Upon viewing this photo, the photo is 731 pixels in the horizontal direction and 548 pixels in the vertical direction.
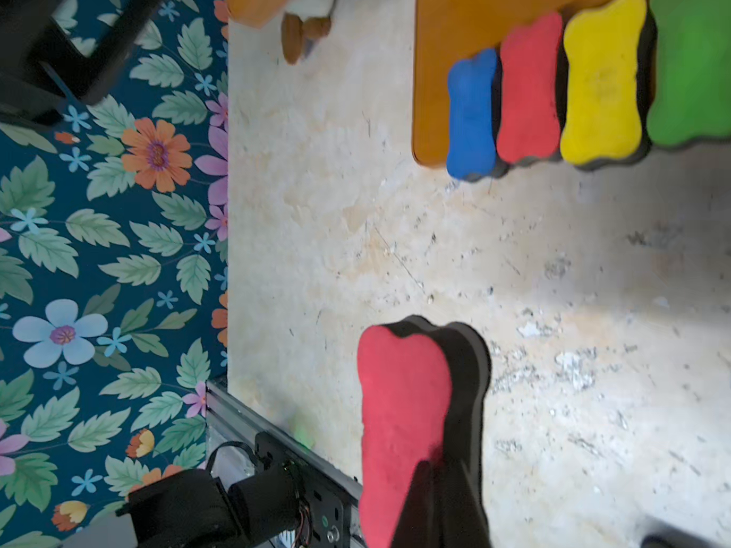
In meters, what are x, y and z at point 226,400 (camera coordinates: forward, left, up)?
(0.627, 0.215, -0.191)

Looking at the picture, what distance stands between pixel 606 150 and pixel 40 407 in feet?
2.418

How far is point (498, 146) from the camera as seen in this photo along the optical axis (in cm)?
19.7

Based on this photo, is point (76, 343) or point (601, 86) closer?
point (601, 86)

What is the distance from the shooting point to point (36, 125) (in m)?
0.214

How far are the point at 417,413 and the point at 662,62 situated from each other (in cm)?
16.9

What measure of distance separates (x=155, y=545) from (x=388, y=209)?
12.31 inches

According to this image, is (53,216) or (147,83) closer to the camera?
(53,216)

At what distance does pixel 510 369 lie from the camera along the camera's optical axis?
0.223 metres

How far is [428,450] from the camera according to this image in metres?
0.093

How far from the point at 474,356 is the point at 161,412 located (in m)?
0.709

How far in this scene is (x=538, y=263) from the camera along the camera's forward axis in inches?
8.15

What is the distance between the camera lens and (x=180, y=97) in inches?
26.06

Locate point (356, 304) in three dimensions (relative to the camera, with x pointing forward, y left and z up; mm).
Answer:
(354, 5, -27)

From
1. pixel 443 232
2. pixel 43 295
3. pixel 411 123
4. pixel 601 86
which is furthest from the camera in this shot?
pixel 43 295

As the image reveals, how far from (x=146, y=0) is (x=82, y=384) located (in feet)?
1.864

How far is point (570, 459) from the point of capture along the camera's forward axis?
0.633 ft

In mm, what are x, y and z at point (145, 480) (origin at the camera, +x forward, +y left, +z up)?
(659, 349, -317)

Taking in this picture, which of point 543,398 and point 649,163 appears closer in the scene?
point 649,163

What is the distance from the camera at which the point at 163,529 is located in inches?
12.89

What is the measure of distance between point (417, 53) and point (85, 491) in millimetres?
731

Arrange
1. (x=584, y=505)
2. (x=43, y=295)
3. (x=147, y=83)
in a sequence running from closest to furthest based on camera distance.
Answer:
(x=584, y=505)
(x=43, y=295)
(x=147, y=83)

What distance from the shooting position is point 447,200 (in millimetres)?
264
